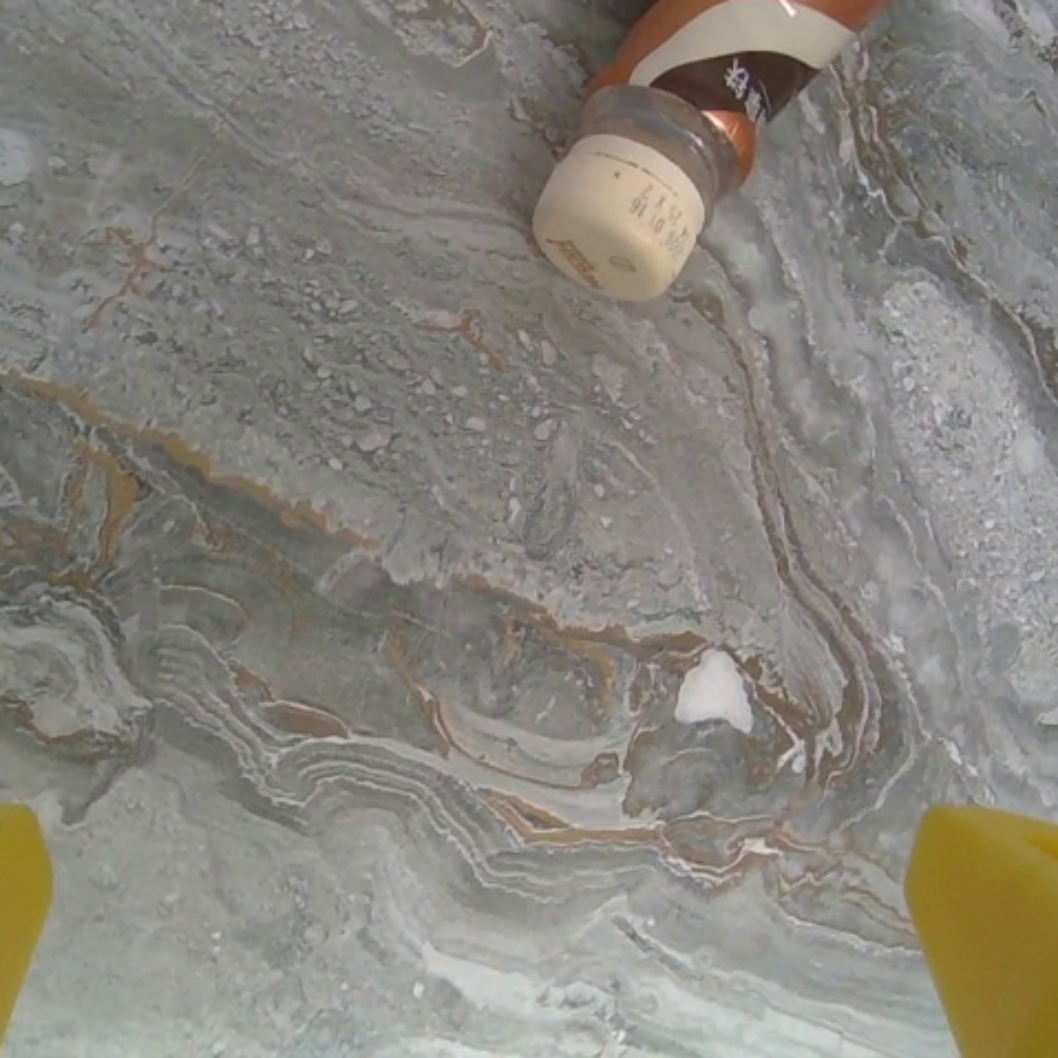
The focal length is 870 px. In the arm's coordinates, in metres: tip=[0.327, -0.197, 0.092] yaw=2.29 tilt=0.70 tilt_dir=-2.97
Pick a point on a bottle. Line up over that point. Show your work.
Bottle: at (705, 69)
Going straight down, the gripper lands at: (314, 766)
Gap right in the image ≈ 0.062 m
Gap up in the image ≈ 0.132 m
Image right, in the arm's axes = (cos(yaw), sin(yaw)) = (cos(2.29), sin(2.29)) = (-0.659, 0.752)
Image up, in the arm's axes = (-sin(yaw), cos(yaw)) = (-0.752, -0.659)
Move = gap right × image right + gap up × image up = 0.062 × (-0.659, 0.752) + 0.132 × (-0.752, -0.659) = (-0.140, -0.040) m
New position = tip + move = (0.327, -0.197) + (-0.140, -0.040) = (0.187, -0.237) m
Length of the move = √((-0.140)² + (-0.040)²) = 0.146 m
Lined up before moving (within 0.02 m)? 0.146 ≥ 0.02, so no
